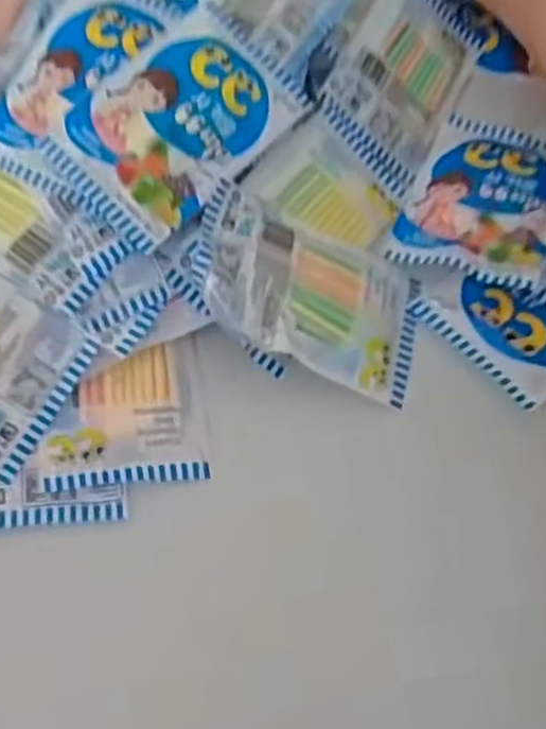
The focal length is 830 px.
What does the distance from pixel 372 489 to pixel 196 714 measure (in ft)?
0.34

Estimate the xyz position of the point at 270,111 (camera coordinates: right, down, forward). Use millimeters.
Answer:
(-1, -108, 346)

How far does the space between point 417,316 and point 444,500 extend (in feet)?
0.25

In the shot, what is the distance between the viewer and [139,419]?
12.78 inches

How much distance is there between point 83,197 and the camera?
1.065 ft

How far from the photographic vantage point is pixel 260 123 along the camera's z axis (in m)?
0.34

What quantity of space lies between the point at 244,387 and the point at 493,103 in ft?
0.68

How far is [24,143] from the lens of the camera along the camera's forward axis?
328mm

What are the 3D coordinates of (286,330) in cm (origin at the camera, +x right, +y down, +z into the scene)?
(0.5, -1.4, 33.0)

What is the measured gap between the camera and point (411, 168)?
0.40 meters

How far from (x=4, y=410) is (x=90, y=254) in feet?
0.23

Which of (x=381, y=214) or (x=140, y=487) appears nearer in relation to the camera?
(x=140, y=487)

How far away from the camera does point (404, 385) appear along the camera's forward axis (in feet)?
1.14

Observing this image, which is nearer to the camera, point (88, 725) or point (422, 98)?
point (88, 725)

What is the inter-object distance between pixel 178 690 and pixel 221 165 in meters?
0.20

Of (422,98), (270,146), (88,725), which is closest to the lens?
(88,725)

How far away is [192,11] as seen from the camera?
34.7cm

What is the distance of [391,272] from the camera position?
0.36 metres

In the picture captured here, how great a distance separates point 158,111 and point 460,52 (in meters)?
0.18

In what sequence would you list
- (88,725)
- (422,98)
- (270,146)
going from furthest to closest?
1. (422,98)
2. (270,146)
3. (88,725)

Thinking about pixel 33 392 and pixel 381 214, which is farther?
pixel 381 214

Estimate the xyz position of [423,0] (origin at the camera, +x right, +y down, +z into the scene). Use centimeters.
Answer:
(7.8, -18.7, 41.6)

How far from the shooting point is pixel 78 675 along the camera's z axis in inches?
12.46
